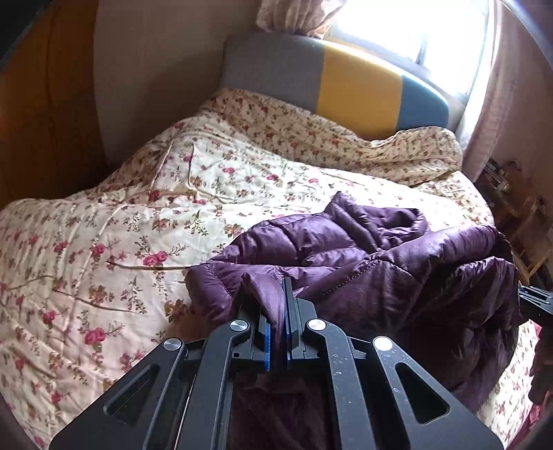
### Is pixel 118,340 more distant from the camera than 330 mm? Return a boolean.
False

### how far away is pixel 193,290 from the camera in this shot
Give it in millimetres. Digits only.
173

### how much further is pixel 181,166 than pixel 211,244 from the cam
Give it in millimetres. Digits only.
150

